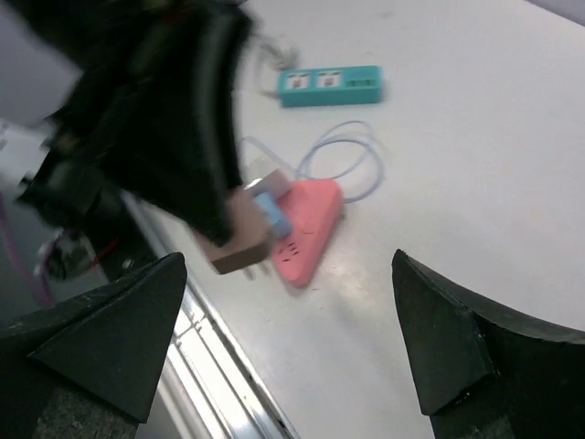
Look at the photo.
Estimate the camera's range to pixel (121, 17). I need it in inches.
5.7 inches

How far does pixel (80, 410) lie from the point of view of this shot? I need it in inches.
3.2 inches

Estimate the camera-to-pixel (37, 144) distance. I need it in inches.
15.0 inches

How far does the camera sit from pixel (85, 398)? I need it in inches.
3.2 inches

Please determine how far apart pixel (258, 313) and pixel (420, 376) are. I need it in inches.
13.3 inches

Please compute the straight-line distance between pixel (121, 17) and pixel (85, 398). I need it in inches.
5.5 inches

